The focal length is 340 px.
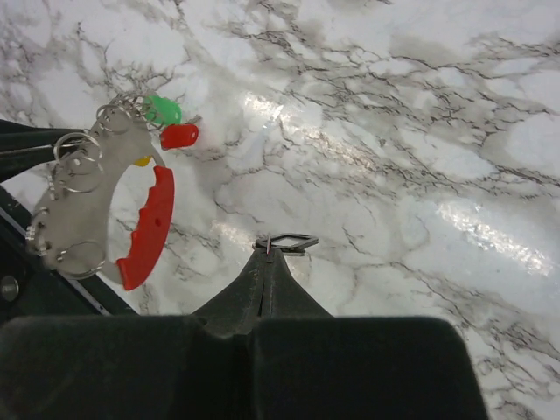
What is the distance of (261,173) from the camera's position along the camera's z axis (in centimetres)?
31.8

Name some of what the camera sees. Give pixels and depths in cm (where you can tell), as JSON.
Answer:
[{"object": "keys", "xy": [83, 206], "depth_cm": 18.5}, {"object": "keyring", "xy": [287, 241]}]

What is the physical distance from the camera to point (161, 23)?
35.4cm

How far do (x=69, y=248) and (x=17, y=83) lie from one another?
370 mm

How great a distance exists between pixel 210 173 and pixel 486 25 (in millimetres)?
262

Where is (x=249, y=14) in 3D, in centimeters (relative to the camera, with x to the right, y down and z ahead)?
(-3.1, -18.8, 32.4)

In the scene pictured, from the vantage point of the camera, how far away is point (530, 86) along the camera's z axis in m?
0.254

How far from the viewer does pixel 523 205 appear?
0.254m

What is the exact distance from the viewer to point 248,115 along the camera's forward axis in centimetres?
32.3

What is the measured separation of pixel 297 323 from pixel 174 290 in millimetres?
337

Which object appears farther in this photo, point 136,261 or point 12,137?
point 136,261

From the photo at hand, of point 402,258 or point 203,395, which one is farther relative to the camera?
point 402,258

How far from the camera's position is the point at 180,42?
34.7cm

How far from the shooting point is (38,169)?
1.328ft

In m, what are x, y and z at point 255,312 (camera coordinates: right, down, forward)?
(-0.007, 0.024, 0.082)

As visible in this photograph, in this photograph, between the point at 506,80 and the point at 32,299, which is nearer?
the point at 506,80

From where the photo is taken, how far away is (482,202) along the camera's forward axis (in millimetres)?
263

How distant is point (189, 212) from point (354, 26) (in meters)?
0.227
